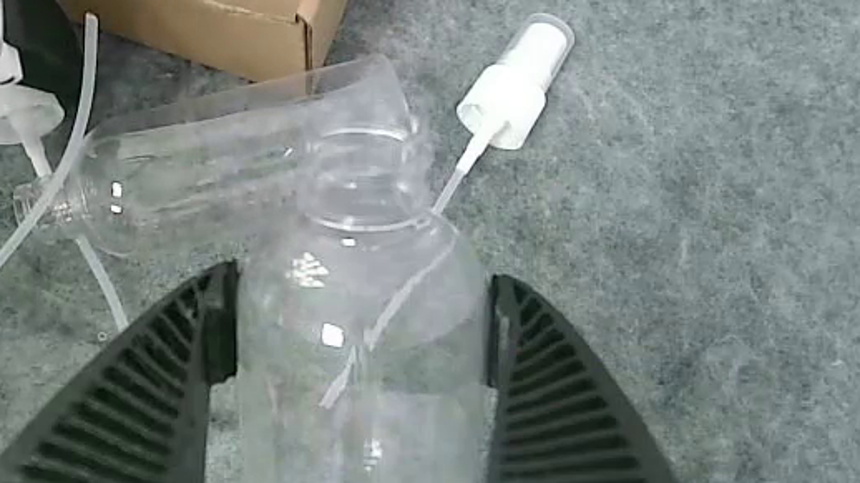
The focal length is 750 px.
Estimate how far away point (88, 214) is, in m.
0.223
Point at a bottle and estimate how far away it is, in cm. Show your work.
Pixel: (327, 392)
Opposite edges: (238, 348), (483, 348)
Span in pixels = 483 − 238 = 245 px
Actual span ≈ 4.3 cm
Depth = focal length × actual span / span in pixels = 750 × 4.3 / 245 = 13.2 cm
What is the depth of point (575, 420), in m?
0.096
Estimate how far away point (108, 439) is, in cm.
9.2
